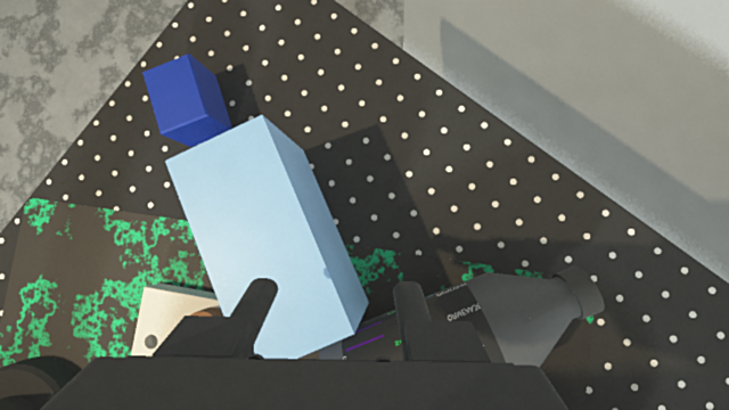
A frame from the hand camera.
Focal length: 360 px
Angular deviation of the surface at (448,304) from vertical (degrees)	33
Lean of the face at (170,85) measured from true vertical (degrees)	90
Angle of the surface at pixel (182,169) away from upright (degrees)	90
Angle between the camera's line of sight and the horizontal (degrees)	83
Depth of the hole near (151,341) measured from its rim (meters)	0.008
